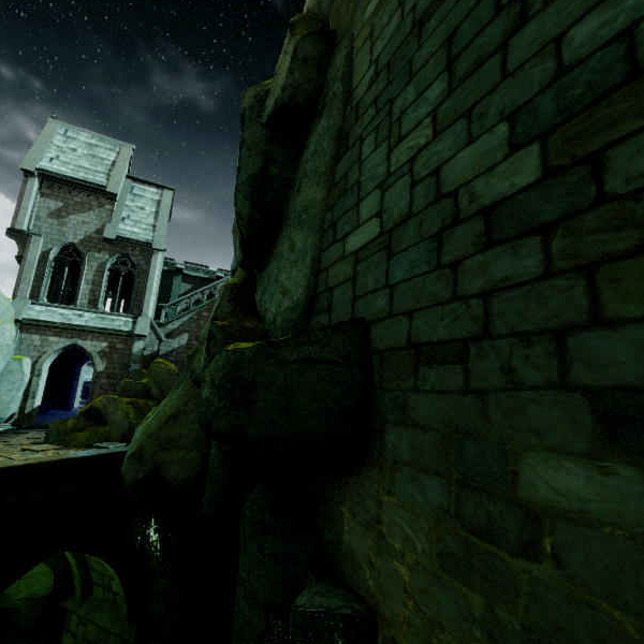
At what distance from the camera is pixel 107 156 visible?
2560 cm

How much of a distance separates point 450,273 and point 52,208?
91.5ft

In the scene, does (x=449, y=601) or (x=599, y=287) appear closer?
(x=599, y=287)

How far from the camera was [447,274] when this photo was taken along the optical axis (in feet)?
12.5

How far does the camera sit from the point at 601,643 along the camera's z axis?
7.15 ft

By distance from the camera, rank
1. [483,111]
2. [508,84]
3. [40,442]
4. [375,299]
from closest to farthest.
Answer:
[508,84]
[483,111]
[375,299]
[40,442]

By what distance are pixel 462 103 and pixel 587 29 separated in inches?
51.4

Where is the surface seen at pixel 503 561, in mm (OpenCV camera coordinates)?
(1465, 1929, 2793)

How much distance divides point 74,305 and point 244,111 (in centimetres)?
1992

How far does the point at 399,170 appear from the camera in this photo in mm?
4944

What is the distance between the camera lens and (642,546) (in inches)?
81.9

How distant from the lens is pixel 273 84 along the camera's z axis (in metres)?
8.75

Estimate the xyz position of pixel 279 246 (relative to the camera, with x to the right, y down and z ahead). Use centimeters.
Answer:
(-103, -185, 838)

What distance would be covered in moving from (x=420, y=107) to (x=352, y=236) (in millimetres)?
2061

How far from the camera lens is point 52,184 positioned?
896 inches

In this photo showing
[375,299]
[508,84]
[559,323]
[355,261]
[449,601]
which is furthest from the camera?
[355,261]

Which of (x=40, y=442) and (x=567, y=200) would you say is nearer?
(x=567, y=200)

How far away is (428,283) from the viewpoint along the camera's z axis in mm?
4053

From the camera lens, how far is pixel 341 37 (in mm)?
7825

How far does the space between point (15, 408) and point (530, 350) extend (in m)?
23.8

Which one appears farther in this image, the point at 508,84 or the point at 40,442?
the point at 40,442

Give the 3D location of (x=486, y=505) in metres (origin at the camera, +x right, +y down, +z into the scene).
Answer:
(1.43, 1.58, 3.00)

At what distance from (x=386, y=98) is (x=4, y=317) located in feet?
74.3
